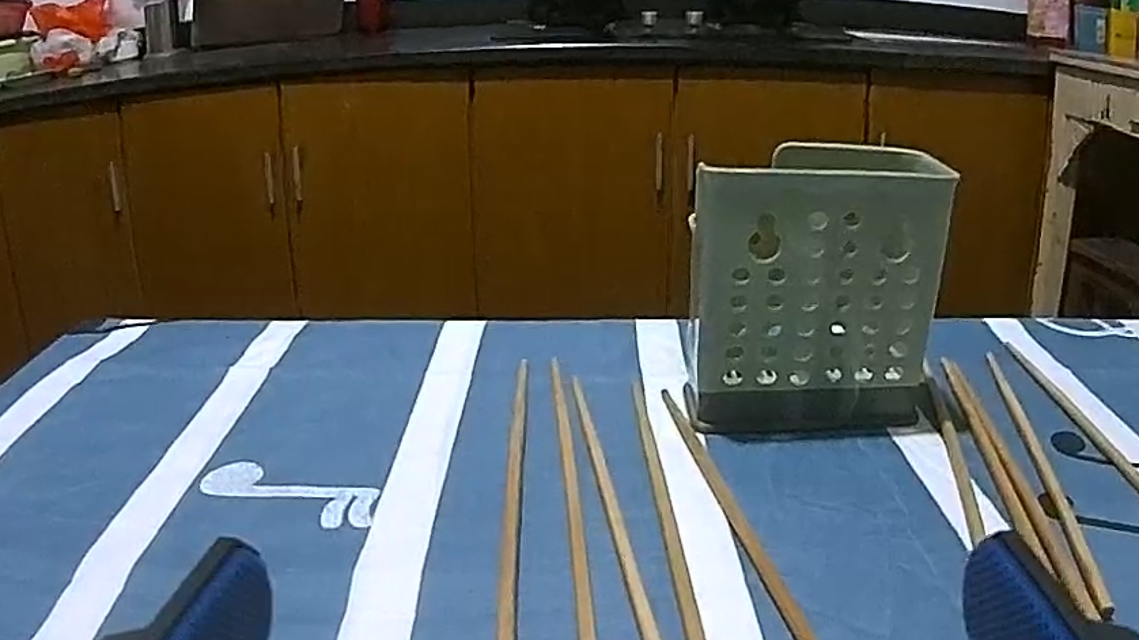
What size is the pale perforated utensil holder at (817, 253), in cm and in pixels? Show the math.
Real size: about 15.5 cm
Edges: (813, 428), (828, 145)
Apparent size = sqrt((828 - 813)^2 + (428 - 145)^2) = 283 px
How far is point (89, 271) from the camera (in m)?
1.578
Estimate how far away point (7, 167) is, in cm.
147.4
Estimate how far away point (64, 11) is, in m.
1.764
